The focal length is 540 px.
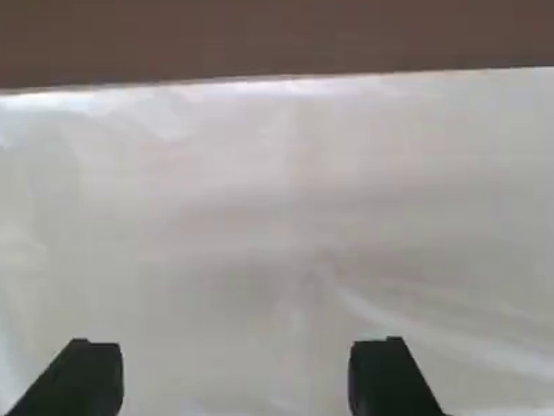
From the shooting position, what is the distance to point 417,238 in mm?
559

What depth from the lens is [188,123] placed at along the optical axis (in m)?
0.543

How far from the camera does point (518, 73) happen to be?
54.1cm

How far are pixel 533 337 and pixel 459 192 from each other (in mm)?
175

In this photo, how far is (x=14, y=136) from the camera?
1.782ft

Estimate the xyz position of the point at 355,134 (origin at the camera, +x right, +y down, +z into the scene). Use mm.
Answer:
(81, -75, 546)

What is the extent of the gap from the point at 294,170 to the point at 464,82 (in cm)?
19.6

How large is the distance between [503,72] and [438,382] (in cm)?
33.1

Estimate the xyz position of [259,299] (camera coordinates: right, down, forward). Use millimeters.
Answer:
(-19, 95, 564)

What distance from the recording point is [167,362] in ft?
1.872

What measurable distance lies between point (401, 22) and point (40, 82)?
0.375 meters

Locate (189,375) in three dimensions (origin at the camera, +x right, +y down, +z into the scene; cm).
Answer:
(-9.2, 17.6, 57.2)

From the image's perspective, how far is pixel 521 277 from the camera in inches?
22.21

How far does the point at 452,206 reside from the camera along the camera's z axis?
1.822 feet

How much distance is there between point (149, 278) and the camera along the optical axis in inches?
22.06

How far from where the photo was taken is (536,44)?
539mm

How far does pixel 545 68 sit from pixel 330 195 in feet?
0.840

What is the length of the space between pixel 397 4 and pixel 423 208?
210 millimetres
